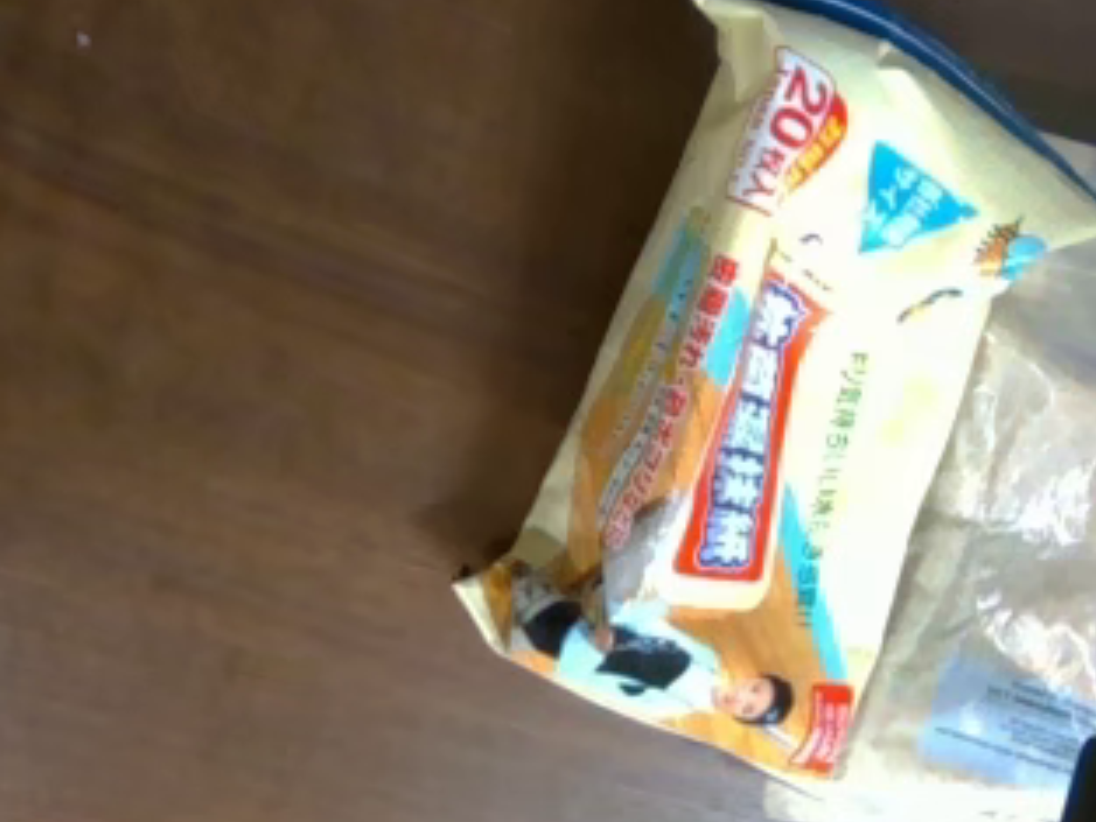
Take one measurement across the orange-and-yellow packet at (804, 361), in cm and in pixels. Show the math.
True span ≈ 19.4 cm
Endpoints: (659, 723), (934, 39)
Apparent span = √((934 − 659)² + (723 − 39)²) = 737 px
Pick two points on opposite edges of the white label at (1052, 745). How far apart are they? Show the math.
True span ≈ 2.9 cm
Endpoints: (1042, 784), (1066, 696)
Apparent span = √((1066 − 1042)² + (784 − 696)²) = 91 px
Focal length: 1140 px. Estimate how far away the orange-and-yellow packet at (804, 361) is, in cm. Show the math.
Depth = focal length × true span ÷ apparent span = 1140 × 19.4 ÷ 737 = 30.0 cm
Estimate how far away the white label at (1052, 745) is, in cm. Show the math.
Depth = focal length × true span ÷ apparent span = 1140 × 2.9 ÷ 91 = 36.3 cm
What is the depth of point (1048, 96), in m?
0.352
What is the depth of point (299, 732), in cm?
34.4
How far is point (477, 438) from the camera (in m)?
0.339
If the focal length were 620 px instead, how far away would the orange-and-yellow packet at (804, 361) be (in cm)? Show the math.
Depth = focal length × true span ÷ apparent span = 620 × 19.4 ÷ 737 = 16.3 cm
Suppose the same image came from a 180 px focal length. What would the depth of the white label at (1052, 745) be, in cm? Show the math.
Depth = focal length × true span ÷ apparent span = 180 × 2.9 ÷ 91 = 5.7 cm
